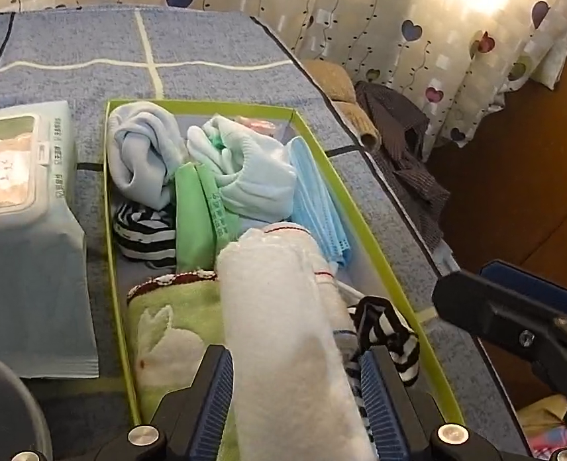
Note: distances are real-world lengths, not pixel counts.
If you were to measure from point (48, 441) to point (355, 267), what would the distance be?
0.660ft

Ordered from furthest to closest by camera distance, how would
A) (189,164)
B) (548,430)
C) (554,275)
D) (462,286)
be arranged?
(554,275) → (548,430) → (189,164) → (462,286)

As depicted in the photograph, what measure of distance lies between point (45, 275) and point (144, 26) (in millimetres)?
401

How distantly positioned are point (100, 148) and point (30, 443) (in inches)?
8.66

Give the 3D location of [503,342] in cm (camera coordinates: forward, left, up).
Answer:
(11.2, -7.0, -3.5)

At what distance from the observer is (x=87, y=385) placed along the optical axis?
0.549 ft

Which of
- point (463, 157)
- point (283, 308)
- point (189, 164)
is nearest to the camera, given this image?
point (283, 308)

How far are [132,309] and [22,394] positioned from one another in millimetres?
74

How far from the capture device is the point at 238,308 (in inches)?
6.06

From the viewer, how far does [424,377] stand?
20.3 cm

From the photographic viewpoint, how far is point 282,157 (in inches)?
9.41

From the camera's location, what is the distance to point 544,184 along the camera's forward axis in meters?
0.779

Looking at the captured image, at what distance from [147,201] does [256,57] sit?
299mm

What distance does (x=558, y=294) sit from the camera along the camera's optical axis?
0.146 meters

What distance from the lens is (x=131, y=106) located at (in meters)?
0.230

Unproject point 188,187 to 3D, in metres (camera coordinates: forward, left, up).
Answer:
(0.209, 0.050, 0.023)

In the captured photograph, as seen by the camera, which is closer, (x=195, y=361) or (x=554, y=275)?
(x=195, y=361)

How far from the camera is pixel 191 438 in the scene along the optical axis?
0.247ft

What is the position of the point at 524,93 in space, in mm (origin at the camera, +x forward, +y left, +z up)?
(786, -552, 325)

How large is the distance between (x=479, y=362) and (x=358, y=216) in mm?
130

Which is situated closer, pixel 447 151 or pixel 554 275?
pixel 554 275

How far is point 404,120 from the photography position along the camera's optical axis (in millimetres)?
864

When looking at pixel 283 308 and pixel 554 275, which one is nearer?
pixel 283 308
